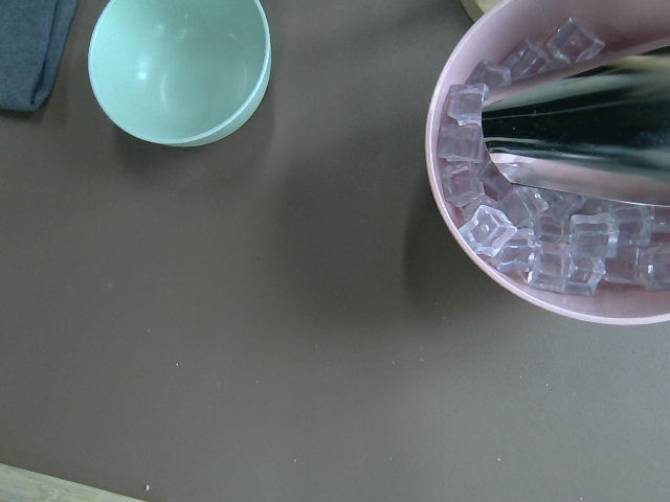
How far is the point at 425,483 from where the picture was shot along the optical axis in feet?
1.131

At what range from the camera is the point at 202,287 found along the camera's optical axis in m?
0.381

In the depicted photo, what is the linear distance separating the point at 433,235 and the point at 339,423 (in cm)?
15.5

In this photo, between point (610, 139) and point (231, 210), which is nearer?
point (610, 139)

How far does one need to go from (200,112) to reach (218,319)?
16.6cm

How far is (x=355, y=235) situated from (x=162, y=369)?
18.3 centimetres

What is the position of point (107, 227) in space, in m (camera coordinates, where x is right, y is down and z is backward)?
(-0.187, -0.018, -0.396)

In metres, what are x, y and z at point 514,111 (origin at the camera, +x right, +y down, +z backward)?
(0.103, -0.080, -0.280)

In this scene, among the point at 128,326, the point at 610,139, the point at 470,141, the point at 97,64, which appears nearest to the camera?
the point at 610,139

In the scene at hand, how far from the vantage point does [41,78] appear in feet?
1.343

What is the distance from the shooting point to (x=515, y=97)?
284 mm

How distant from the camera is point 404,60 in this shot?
1.245 feet

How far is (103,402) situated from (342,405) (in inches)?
7.48

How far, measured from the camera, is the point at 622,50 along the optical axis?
0.987 feet

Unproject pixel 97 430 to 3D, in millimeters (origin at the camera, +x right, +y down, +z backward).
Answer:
(-187, 142, -379)

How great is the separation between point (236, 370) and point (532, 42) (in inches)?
12.19

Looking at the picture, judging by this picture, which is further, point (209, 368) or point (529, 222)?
point (209, 368)

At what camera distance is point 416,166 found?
14.54 inches

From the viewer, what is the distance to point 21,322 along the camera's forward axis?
1.302ft

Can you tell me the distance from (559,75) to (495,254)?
11.1 centimetres

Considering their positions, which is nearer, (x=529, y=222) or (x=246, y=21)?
(x=529, y=222)

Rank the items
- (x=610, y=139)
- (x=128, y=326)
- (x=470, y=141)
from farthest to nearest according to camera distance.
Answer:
(x=128, y=326), (x=470, y=141), (x=610, y=139)

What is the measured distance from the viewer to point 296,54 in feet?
1.284
